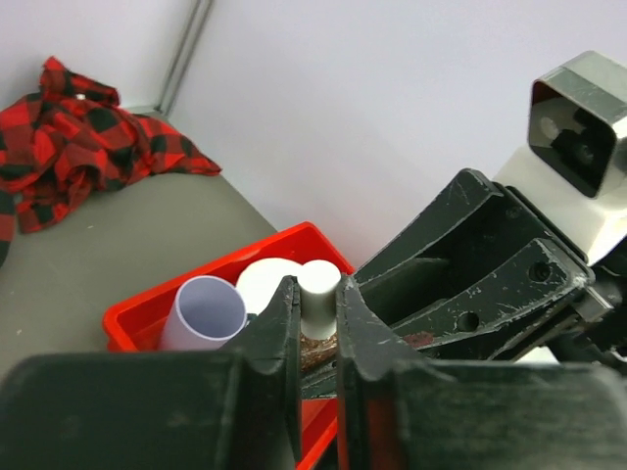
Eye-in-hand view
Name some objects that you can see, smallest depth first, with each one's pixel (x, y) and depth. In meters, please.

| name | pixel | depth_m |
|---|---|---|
| red plastic bin | [135, 323] | 0.490 |
| light purple cup | [206, 312] | 0.504 |
| red black plaid shirt | [64, 141] | 0.548 |

